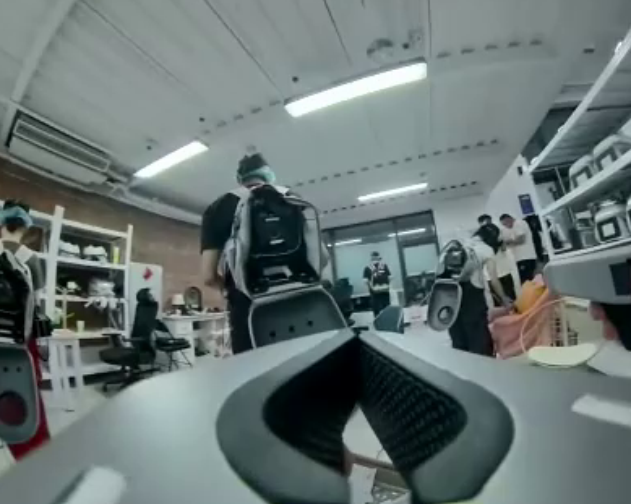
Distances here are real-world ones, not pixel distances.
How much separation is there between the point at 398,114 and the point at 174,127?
266.9 cm

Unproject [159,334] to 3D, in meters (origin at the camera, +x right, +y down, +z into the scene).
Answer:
(-2.205, 1.212, 3.229)

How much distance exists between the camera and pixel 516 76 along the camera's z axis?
1.632 metres

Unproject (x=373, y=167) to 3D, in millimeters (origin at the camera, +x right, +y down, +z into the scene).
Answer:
(959, -1401, 3793)

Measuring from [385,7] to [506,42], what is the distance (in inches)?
48.94

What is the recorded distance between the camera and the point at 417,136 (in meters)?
2.908

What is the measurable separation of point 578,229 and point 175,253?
19.184ft

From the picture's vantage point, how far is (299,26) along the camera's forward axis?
138.5cm

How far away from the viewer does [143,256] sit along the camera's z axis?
12.942ft

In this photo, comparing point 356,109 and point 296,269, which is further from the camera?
point 356,109

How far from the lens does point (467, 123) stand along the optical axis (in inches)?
100.00

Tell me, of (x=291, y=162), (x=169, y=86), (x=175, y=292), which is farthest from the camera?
(x=175, y=292)

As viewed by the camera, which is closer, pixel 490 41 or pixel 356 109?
pixel 490 41

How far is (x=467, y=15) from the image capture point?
111.7 cm

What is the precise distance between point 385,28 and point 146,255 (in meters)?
4.760

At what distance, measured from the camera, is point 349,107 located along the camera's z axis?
2.350 meters

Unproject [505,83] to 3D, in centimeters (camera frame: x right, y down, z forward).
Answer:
(204.2, -179.7, 175.6)

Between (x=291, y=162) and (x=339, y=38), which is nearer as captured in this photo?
(x=339, y=38)

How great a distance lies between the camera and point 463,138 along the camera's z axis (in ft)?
9.488

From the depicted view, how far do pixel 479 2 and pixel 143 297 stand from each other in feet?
14.822

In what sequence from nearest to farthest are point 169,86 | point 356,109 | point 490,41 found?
1. point 490,41
2. point 169,86
3. point 356,109

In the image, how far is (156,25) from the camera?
4.015 ft

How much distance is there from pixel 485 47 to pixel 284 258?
250.1 centimetres
